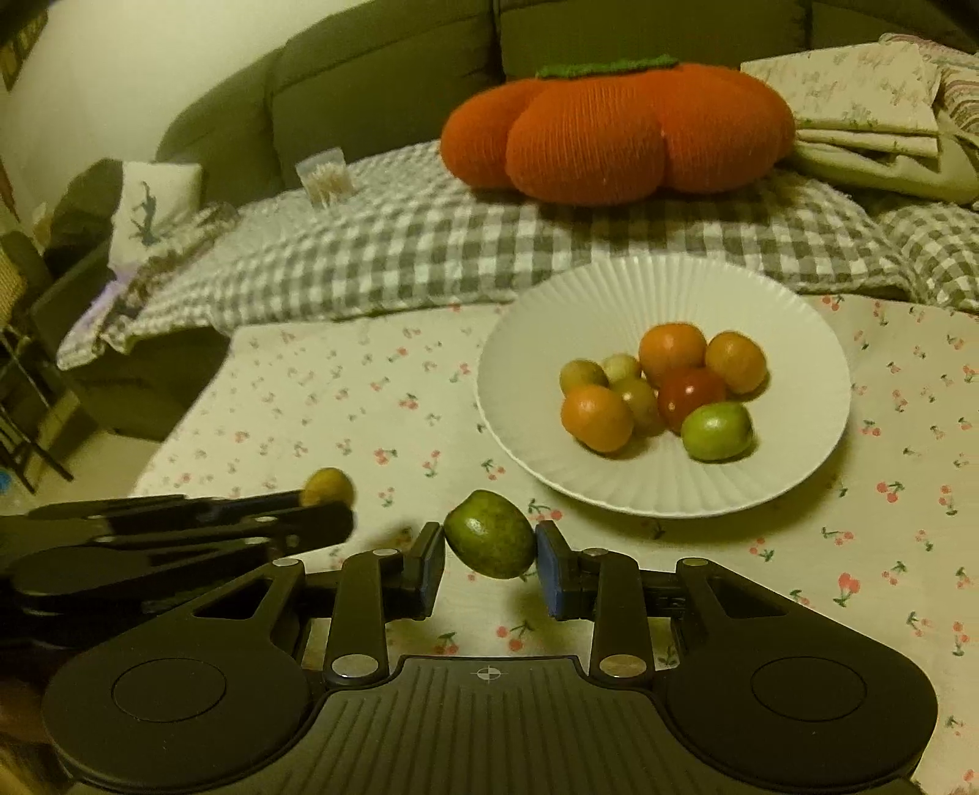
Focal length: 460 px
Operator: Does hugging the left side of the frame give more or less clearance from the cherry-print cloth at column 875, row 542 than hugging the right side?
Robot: More.
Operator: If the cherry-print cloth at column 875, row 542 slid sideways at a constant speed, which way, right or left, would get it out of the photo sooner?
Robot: Right.
